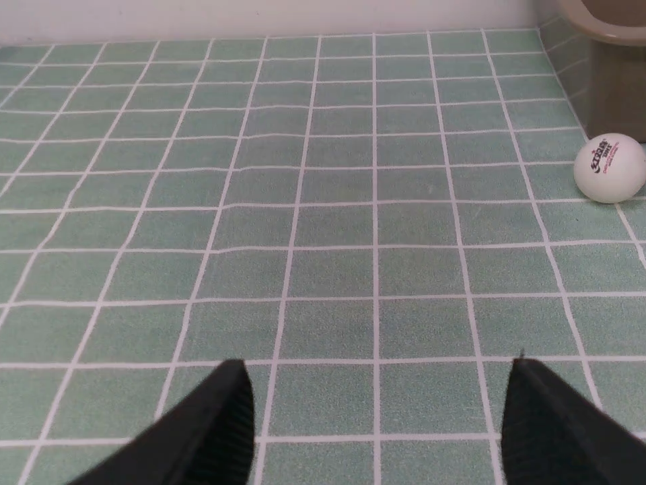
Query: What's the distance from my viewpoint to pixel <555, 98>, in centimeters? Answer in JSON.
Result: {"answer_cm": 44.4}
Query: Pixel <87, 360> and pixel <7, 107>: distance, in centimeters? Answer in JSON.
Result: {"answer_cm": 27.6}
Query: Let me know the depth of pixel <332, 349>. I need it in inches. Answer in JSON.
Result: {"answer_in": 11.3}
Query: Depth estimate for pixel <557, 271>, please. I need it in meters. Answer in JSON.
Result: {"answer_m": 0.313}
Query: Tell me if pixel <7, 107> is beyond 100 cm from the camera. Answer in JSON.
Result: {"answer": false}
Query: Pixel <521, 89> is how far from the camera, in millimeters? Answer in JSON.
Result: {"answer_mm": 458}
